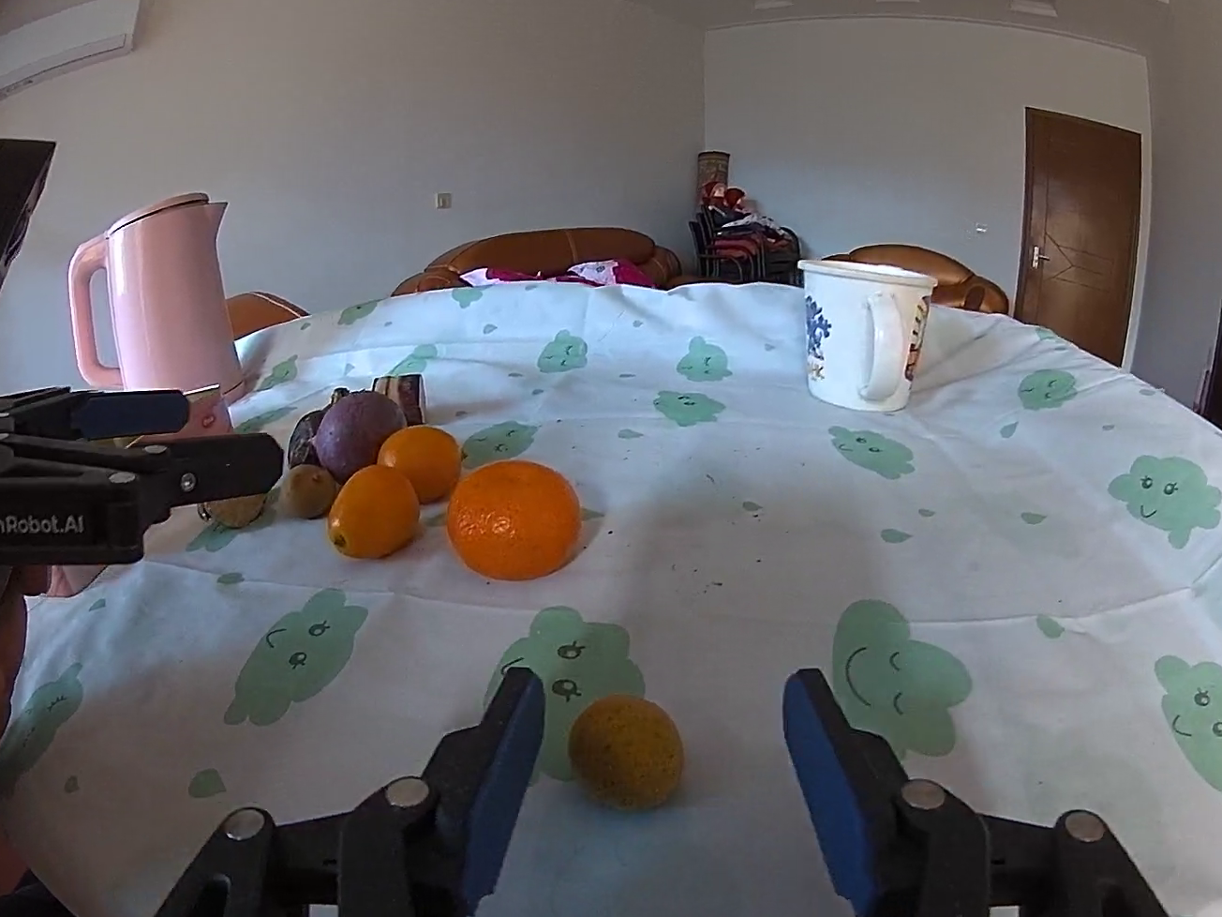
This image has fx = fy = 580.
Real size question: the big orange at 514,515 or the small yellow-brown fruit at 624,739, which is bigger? big orange
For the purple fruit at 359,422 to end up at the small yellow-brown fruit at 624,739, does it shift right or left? right
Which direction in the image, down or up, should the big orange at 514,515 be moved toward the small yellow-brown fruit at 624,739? down
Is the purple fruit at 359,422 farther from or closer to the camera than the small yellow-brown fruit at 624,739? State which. farther
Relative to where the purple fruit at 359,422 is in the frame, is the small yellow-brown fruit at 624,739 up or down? down
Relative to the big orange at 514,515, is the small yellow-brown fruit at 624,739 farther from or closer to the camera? closer
